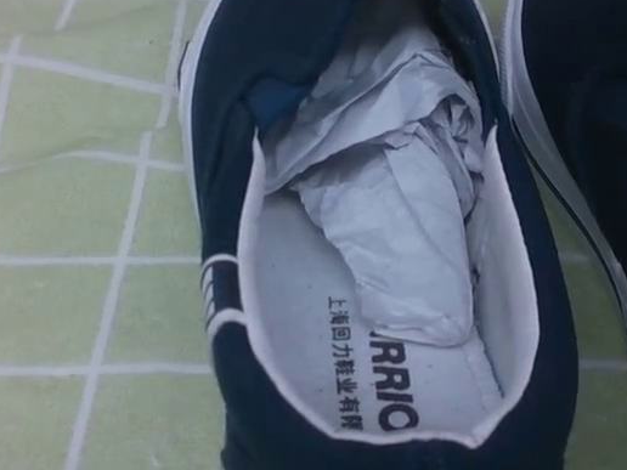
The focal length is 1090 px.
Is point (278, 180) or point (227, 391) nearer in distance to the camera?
point (227, 391)

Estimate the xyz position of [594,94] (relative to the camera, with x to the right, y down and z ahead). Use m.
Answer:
(0.069, -0.035, 0.266)

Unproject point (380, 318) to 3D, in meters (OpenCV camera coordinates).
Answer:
(0.016, 0.020, 0.254)

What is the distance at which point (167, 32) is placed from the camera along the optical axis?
383mm

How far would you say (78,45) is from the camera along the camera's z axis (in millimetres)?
379

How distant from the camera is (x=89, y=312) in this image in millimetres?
295

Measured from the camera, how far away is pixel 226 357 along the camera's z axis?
197 mm

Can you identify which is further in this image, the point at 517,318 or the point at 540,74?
the point at 540,74

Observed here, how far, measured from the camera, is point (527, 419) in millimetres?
176

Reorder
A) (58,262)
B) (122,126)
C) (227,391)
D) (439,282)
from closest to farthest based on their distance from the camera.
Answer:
(227,391) < (439,282) < (58,262) < (122,126)

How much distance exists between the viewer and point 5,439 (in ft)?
0.877

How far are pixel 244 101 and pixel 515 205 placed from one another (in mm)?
79

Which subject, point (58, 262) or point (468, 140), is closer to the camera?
point (468, 140)

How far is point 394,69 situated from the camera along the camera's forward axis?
0.261 m

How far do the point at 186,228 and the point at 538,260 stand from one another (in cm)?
12.9

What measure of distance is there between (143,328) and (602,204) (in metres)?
0.122

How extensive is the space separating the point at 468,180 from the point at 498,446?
4.09 inches

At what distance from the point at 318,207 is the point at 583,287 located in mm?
78

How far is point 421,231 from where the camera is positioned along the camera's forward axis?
0.865 ft

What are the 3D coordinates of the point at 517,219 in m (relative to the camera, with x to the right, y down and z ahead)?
(0.042, -0.003, 0.225)

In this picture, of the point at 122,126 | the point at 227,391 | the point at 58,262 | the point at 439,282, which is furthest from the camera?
the point at 122,126

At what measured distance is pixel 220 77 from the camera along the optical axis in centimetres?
30.0

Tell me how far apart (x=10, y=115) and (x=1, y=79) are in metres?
0.019
